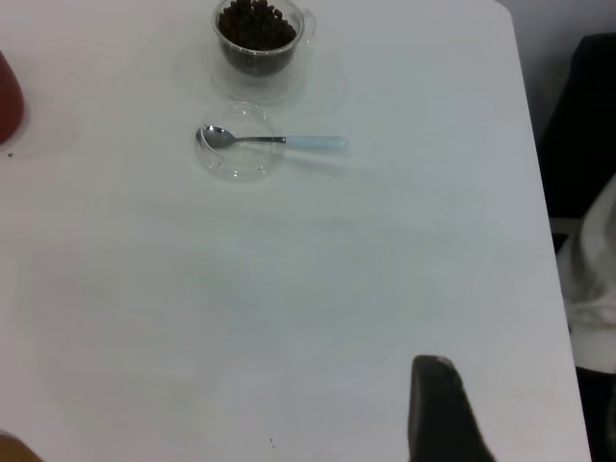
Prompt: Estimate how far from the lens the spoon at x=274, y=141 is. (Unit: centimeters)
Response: 57.9 cm

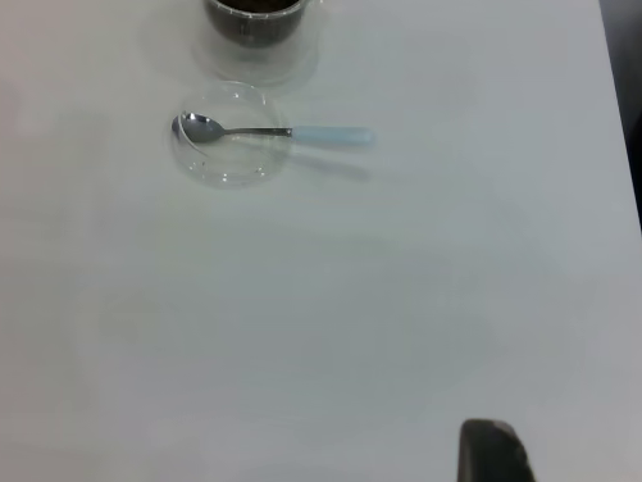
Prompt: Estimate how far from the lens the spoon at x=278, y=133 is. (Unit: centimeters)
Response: 58.1 cm

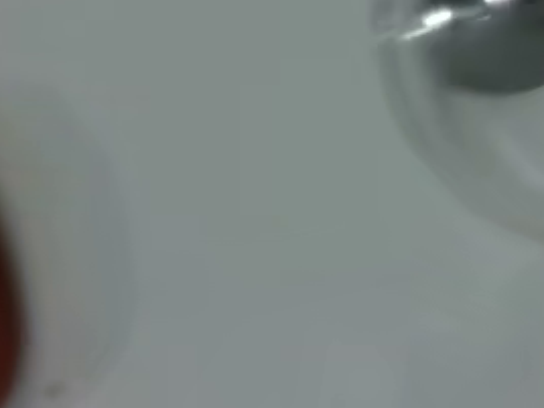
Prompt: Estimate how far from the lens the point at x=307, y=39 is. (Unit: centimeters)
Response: 24.0 cm

